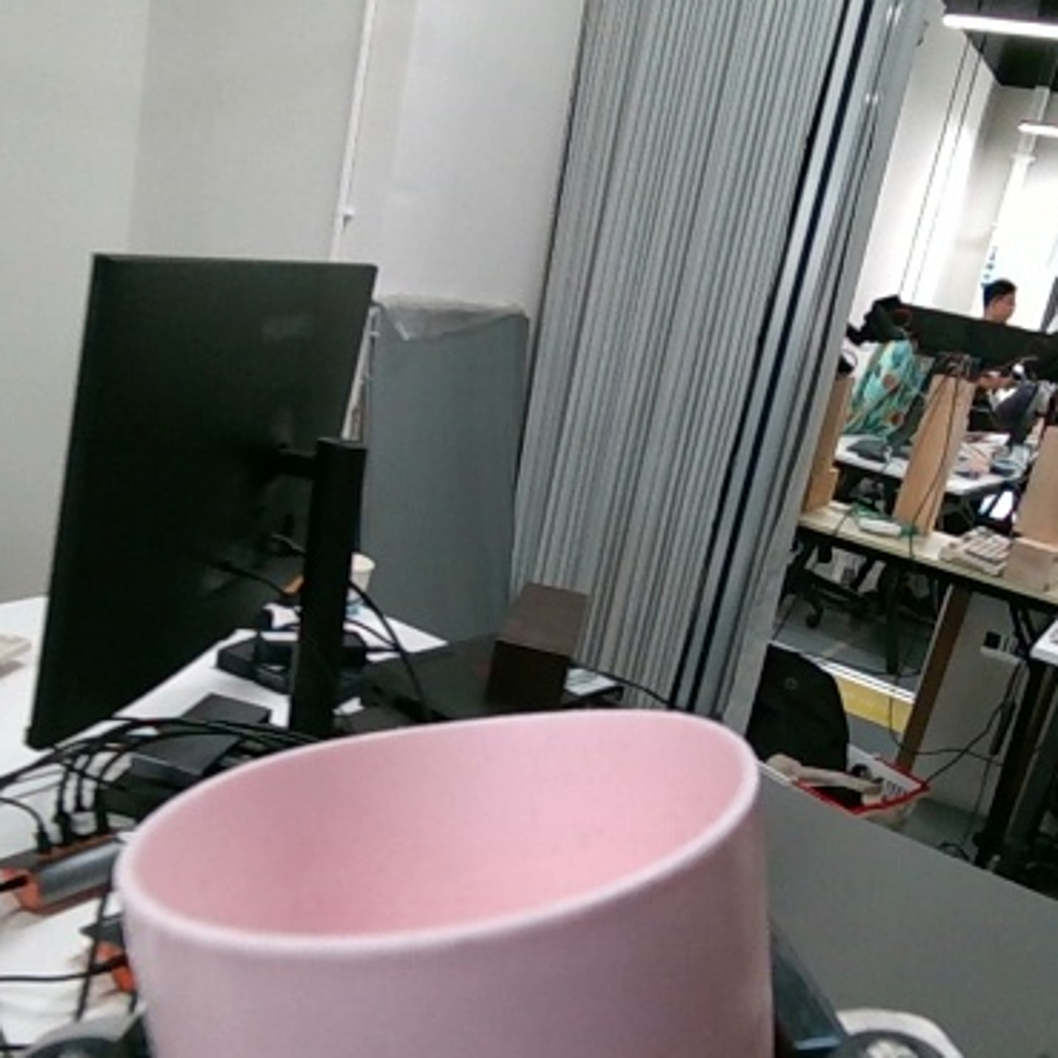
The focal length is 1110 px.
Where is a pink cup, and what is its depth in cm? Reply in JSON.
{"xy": [450, 962], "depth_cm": 8.8}
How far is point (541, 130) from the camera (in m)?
2.476
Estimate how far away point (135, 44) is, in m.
2.377
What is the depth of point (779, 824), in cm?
114.5
